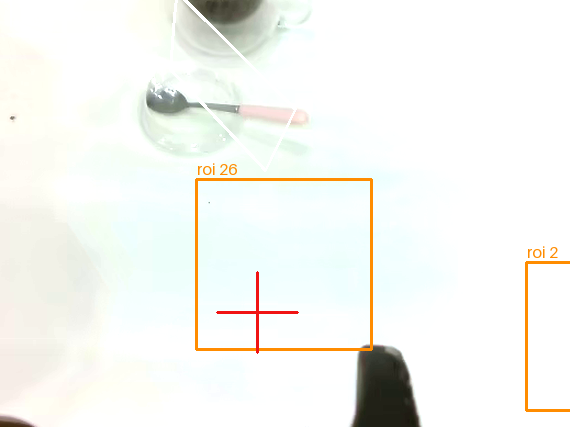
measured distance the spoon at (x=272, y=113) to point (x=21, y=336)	0.258 m.
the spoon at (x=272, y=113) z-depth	0.555 m.
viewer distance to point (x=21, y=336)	0.467 m.
